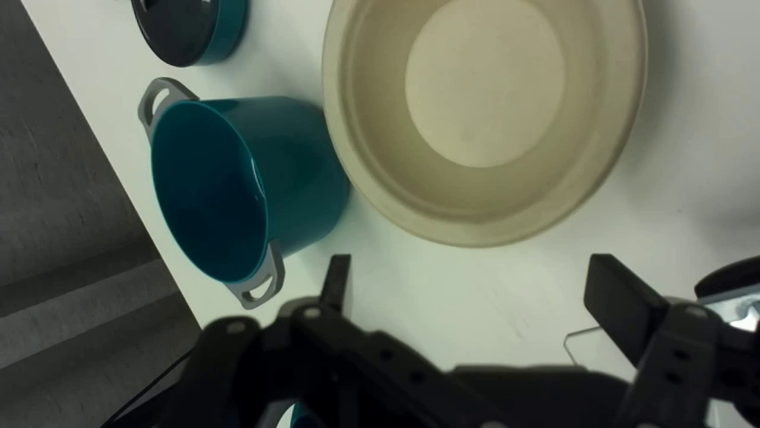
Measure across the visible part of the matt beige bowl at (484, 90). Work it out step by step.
Physical span ≈ 15.1 cm
Edges: (328, 123), (632, 123)
Span in pixels = 632 - 328 = 304 px
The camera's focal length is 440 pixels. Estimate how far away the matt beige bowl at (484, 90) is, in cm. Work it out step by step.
Depth = focal length × physical span / span in pixels = 440 × 15.1 / 304 = 21.9 cm
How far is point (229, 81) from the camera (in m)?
0.35
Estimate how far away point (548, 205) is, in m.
0.19
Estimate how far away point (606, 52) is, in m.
0.16
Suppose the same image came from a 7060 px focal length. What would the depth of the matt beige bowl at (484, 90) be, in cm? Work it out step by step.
Depth = focal length × physical span / span in pixels = 7060 × 15.1 / 304 = 350.7 cm
